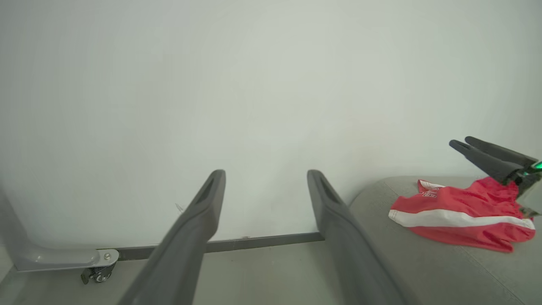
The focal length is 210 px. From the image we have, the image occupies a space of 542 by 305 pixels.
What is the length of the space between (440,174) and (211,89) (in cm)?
88.8

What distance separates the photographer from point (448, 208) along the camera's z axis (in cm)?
43.2

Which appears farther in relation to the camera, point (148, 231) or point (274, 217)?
point (274, 217)

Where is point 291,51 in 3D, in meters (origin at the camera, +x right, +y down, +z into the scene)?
(0.038, -0.219, 0.404)

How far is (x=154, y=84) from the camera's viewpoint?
1.224 ft

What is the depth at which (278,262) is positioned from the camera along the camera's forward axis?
68.3 centimetres

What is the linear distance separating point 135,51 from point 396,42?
1.723 feet

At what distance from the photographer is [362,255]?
2.57 inches

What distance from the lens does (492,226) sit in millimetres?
396

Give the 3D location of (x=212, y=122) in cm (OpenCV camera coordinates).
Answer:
(-12.7, -8.5, 44.0)

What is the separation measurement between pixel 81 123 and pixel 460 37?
872mm

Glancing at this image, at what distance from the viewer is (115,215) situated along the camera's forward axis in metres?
0.484

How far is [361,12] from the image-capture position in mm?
391

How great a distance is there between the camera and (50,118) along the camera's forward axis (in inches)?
13.57

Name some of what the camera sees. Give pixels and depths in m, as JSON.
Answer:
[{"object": "grey seat", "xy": [423, 262], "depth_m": 0.452}]

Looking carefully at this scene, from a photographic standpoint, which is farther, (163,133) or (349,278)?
(163,133)

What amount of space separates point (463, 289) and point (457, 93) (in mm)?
524

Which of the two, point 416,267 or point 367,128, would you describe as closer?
point 416,267
